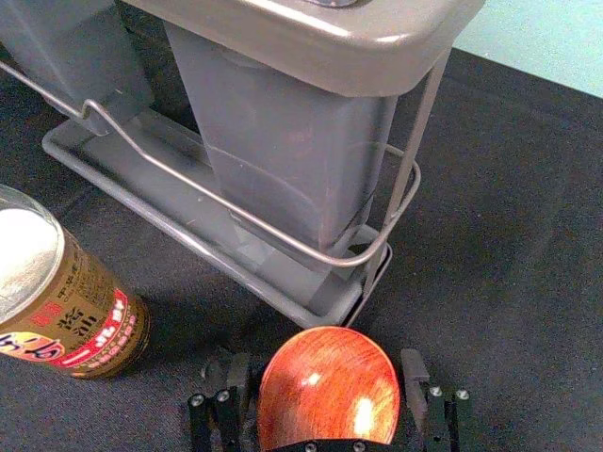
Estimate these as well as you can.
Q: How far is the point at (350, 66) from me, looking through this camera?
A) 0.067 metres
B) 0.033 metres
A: A
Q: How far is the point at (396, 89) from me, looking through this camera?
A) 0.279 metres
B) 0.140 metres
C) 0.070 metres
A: C
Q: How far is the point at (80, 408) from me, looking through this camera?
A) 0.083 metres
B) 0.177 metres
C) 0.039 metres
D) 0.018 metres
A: B
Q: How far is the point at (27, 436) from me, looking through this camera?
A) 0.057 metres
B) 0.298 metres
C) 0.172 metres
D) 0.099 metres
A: C
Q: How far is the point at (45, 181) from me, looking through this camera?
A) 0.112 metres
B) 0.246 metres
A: B
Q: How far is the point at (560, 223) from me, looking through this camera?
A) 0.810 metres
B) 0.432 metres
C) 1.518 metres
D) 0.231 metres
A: D
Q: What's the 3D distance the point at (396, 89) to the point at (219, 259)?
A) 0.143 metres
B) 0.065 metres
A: A
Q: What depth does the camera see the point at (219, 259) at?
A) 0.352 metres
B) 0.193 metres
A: B
